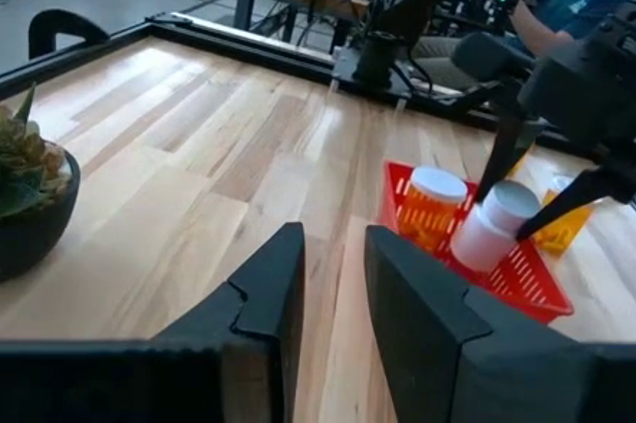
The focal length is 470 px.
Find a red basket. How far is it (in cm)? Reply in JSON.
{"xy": [521, 284], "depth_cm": 33.5}
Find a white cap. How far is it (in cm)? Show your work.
Position in the image: (432, 179)
Opposite edges: (412, 173), (465, 194)
Size in the image = sqrt((465 - 412)^2 + (194 - 173)^2) = 57 px
Actual size: about 4.4 cm
Distance from the camera = focal length * actual size / size in the image = 470 * 4.4 / 57 = 36.3 cm
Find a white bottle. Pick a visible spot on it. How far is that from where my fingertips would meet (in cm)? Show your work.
Where the fingertips would meet: at (340, 250), depth: about 11.0 cm
White bottle: at (484, 243), depth: about 33.4 cm
Ahead = object depth - fingertip depth = 33.4 - 11.0 = 22.4 cm
Right of the fingertips: about 12.5 cm
Down from the fingertips: about 3.4 cm
Total distance = sqrt(ahead^2 + right^2 + down^2) = sqrt(22.4^2 + 12.5^2 + 3.4^2) = 25.9 cm
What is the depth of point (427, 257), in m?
0.088
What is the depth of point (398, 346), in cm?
8.9
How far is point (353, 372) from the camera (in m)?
0.279
